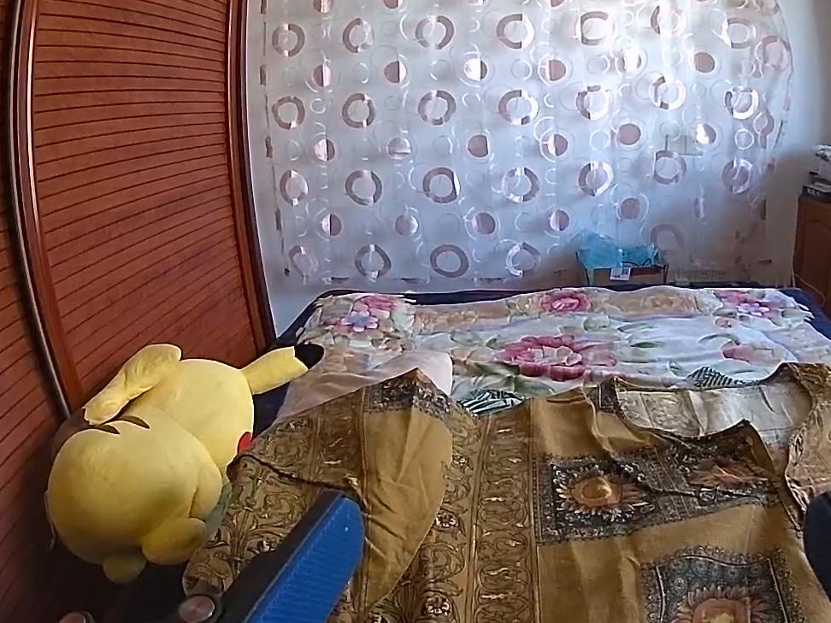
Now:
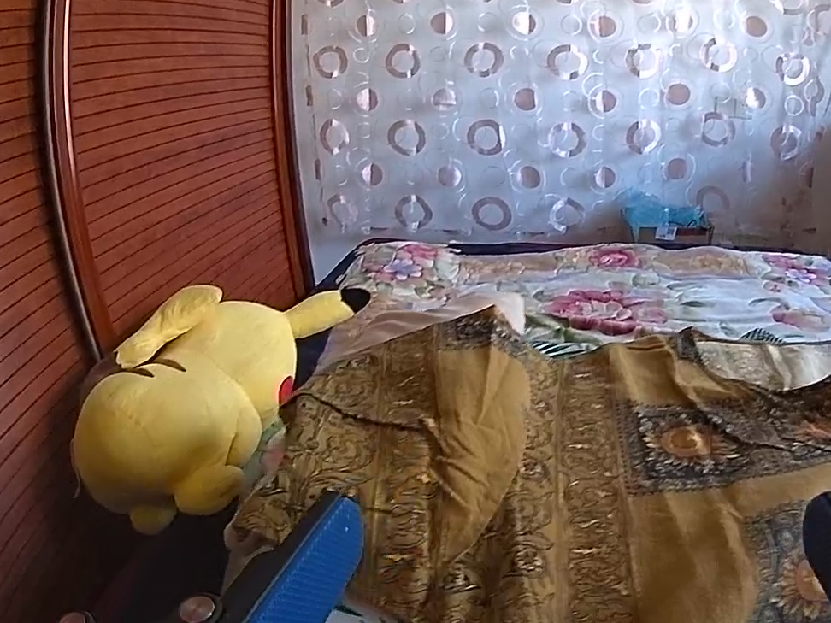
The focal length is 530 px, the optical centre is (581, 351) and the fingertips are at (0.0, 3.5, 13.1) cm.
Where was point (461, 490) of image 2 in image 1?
[380, 542]
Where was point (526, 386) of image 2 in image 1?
[447, 444]
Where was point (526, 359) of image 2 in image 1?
[449, 417]
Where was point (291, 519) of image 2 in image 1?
[233, 568]
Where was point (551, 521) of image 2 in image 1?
[462, 570]
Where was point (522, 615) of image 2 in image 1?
out of view
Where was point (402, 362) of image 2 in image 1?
[333, 425]
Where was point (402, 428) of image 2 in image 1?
[330, 487]
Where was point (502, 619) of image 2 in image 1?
out of view
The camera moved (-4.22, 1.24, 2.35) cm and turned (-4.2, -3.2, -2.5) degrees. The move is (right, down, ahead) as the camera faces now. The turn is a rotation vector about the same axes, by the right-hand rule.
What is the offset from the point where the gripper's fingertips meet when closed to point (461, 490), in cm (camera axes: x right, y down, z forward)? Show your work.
Same point in image 1: (380, 542)
Lens distortion: too large to triangulate
Estimated depth ≈ 26.7 cm
Right of the camera ≈ -6.3 cm
Down from the camera ≈ 7.3 cm
Offset = (right, down, depth) − fingertips = (-6.3, 7.3, 26.7) − (0.0, 3.5, 13.1) = (-6.3, 3.8, 13.6) cm
Between the fingers? no
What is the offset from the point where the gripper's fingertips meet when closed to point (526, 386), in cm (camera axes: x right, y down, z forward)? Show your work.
Same point in image 1: (447, 444)
Lens distortion: too large to triangulate
Estimated depth ≈ 36.7 cm
Right of the camera = (x − centre x) × depth / focal length = (526 − 581) × 36.7 / 530 = -3.8 cm
Down from the camera = (y − centre y) × depth / focal length = (386 − 351) × 36.7 / 530 = 2.4 cm
Offset = (right, down, depth) − fingertips = (-3.8, 2.4, 36.7) − (0.0, 3.5, 13.1) = (-3.8, -1.1, 23.6) cm
Between the fingers? no
